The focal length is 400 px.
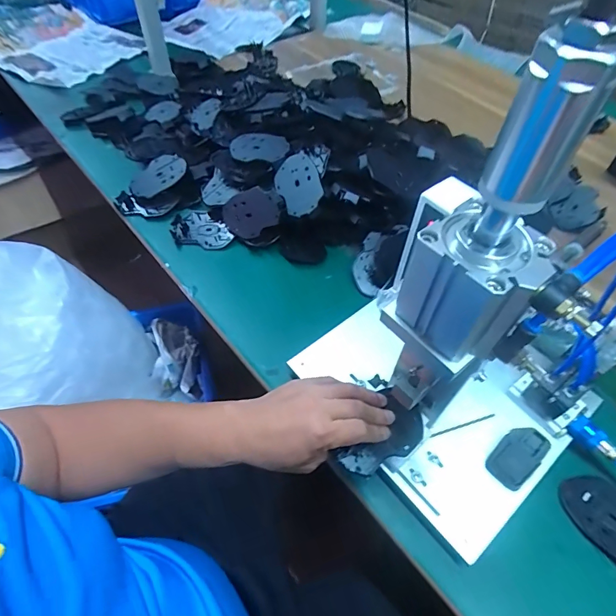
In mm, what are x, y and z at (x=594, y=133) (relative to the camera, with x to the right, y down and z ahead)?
(651, -397, 913)

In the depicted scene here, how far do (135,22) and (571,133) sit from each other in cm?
118.9

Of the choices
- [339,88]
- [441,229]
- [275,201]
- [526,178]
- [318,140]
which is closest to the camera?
[526,178]

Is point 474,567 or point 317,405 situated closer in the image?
point 317,405

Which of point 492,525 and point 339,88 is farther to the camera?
point 339,88

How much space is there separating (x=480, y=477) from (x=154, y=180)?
0.725 m

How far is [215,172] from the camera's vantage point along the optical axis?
0.727m

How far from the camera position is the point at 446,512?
0.432m

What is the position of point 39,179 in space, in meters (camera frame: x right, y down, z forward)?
(-0.891, -0.427, 1.333)

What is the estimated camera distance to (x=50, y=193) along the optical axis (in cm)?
137.9

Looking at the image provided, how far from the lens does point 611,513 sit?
45.3 cm

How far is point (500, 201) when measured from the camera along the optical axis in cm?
20.0

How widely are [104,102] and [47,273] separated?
429mm

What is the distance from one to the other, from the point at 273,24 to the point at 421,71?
54.4cm

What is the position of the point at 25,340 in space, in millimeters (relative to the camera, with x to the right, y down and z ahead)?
(-500, 57, 710)

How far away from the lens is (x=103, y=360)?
0.825 metres

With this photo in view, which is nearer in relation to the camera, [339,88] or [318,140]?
[318,140]

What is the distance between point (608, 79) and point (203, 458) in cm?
41.5

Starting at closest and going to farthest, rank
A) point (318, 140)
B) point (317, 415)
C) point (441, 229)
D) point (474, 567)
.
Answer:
point (441, 229) < point (317, 415) < point (474, 567) < point (318, 140)

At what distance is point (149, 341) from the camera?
1076 millimetres

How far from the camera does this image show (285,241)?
679 mm

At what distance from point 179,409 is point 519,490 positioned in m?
0.389

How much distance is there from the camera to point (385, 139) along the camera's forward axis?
72.8cm
